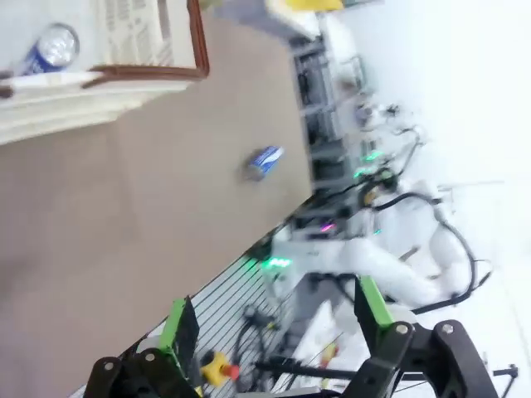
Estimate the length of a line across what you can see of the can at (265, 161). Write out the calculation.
Real size ~ 5.1 cm
Edge pixels: (258, 154), (272, 168)
Size in pixels = sqrt((272 - 258)**2 + (168 - 154)**2) = 20 px
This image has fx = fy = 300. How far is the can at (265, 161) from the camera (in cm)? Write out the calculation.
Depth = focal length * real size / size in pixels = 300 * 5.1 / 20 = 76.5 cm
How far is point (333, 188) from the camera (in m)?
2.895
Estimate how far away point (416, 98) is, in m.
3.790
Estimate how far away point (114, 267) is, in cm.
41.6
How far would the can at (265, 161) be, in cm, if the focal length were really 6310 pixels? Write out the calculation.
Depth = focal length * real size / size in pixels = 6310 * 5.1 / 20 = 1609.0 cm
